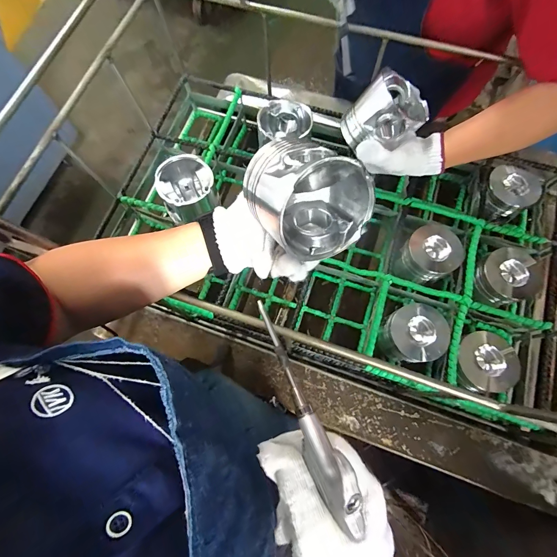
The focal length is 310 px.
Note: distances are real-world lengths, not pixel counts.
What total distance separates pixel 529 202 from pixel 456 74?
0.275 m

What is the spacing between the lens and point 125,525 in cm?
15.6

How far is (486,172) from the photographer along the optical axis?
1.977 feet

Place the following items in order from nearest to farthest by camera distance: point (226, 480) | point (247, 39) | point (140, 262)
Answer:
point (226, 480) < point (140, 262) < point (247, 39)

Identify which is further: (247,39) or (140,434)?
(247,39)

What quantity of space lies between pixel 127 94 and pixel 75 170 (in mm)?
482

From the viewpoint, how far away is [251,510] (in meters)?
0.212

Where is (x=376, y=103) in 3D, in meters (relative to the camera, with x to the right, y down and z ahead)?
(0.143, -0.255, 0.450)

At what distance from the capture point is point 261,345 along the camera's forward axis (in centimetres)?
57.7

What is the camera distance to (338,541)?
0.207 m

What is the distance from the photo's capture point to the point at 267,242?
1.121 ft

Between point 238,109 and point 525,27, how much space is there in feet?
1.706

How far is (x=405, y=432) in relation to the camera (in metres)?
0.520

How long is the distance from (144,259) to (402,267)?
484 millimetres

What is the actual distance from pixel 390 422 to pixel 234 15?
2.013 meters

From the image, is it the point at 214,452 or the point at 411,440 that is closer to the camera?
the point at 214,452

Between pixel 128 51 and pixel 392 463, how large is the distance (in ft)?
7.478

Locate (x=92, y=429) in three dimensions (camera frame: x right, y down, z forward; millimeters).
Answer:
(-104, 85, 173)

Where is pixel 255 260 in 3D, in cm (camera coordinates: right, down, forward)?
(-2.7, -2.0, 35.6)

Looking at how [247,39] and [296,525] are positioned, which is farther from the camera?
[247,39]

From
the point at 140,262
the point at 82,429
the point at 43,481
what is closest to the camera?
the point at 43,481

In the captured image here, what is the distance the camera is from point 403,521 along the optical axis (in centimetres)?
103.6

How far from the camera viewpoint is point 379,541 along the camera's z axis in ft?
0.704
